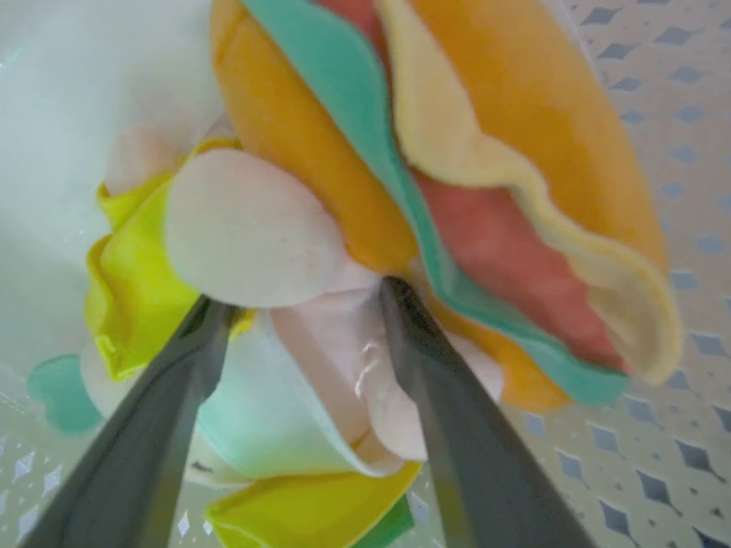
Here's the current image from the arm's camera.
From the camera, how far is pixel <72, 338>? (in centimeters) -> 13.9 cm
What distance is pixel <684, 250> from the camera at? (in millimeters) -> 111 mm
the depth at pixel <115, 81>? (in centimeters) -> 10.6 cm
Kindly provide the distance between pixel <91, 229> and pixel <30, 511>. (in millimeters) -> 108 mm
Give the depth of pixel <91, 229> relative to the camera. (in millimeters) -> 123 mm
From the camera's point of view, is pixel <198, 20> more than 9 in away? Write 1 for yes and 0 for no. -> 0
